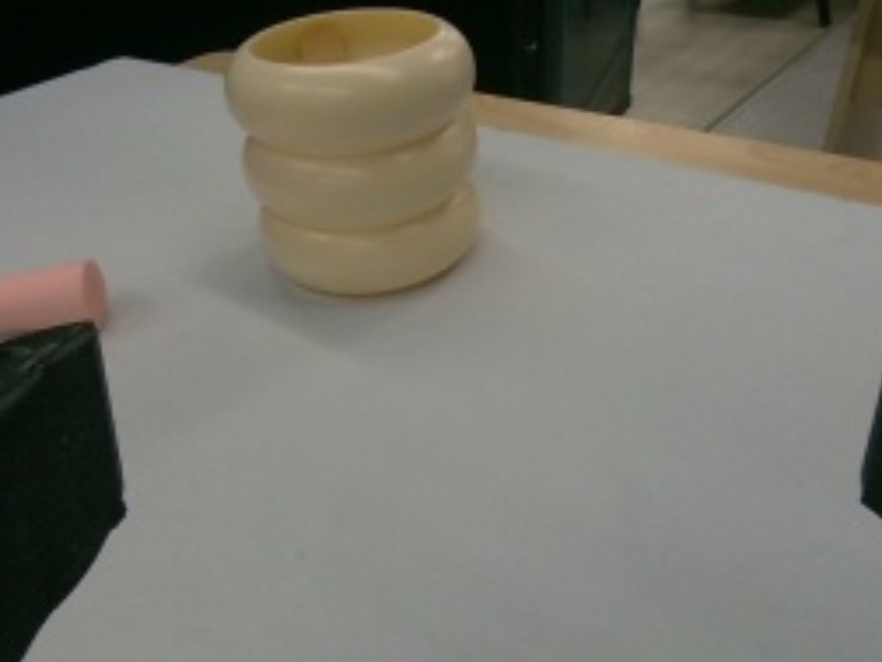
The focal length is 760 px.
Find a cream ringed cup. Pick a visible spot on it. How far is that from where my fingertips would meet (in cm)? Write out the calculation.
Where the fingertips would meet: at (496, 405), depth: about 11.2 cm
Cream ringed cup: at (362, 148), depth: about 29.2 cm
Ahead = object depth - fingertip depth = 29.2 - 11.2 = 18.0 cm
Right of the fingertips: about -3.7 cm
Down from the fingertips: about -8.8 cm
Straight-line distance = sqrt(ahead^2 + right^2 + down^2) = sqrt(18.0^2 + (-3.7)^2 + (-8.8)^2) = 20.4 cm
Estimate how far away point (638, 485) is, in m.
0.239
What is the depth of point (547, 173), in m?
0.426
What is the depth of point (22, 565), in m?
0.071
